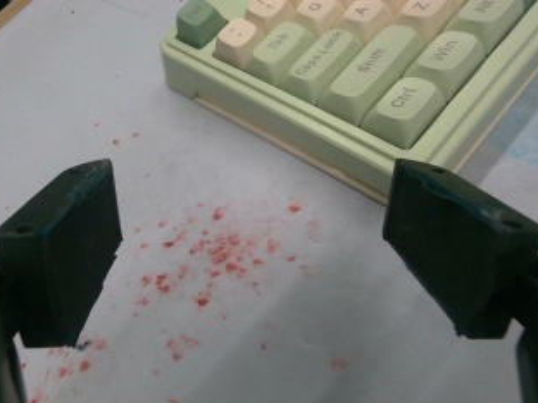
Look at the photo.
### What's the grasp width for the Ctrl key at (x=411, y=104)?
2.3 cm

